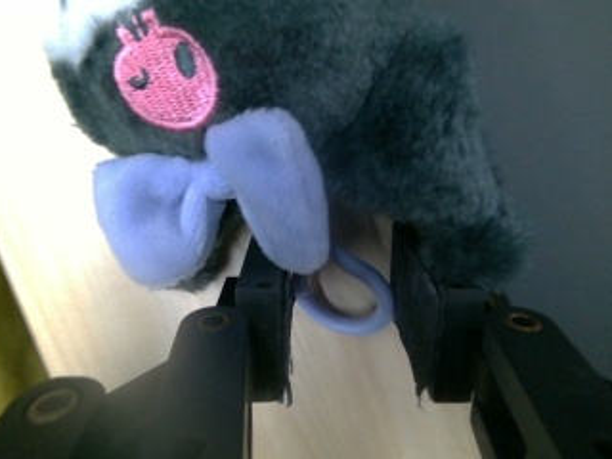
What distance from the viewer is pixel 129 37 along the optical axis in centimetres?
6.7

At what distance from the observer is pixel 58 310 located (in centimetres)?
13.5

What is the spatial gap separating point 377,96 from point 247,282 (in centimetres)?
3.9

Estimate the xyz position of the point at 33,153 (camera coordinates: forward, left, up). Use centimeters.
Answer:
(12.5, 8.3, 2.3)

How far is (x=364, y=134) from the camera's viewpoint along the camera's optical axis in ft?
0.226

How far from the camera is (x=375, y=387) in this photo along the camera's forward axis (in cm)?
11.8

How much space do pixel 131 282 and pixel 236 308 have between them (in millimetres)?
68

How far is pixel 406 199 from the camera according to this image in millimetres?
71

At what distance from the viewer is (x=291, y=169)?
0.211 feet

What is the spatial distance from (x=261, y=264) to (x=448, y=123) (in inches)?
1.64

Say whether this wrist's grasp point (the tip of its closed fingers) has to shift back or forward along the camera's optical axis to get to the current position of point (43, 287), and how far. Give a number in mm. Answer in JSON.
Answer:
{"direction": "forward", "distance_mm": 22}

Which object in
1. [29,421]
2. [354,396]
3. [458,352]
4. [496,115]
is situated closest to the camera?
[29,421]

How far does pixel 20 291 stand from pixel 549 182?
0.161 meters

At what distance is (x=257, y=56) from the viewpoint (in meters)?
0.063

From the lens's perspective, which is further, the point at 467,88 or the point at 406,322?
the point at 406,322

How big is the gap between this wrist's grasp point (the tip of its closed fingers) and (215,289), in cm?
3.8

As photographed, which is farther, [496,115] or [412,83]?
[496,115]

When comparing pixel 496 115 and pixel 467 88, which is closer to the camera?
pixel 467 88

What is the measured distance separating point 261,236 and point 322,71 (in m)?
0.028

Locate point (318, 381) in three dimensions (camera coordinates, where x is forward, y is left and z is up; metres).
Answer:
(0.122, -0.004, -0.045)

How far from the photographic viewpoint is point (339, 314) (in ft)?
0.379

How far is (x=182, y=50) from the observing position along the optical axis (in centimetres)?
6.6

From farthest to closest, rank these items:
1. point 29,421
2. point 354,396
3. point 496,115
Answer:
point 354,396
point 496,115
point 29,421

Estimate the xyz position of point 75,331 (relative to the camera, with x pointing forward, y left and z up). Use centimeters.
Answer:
(13.6, 7.6, -3.4)

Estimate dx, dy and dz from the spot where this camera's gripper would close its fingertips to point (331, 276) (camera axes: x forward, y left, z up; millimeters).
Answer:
(3, 1, -4)

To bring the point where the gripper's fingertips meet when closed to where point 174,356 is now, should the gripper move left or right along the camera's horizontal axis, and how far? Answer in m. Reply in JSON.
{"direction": "left", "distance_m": 0.029}
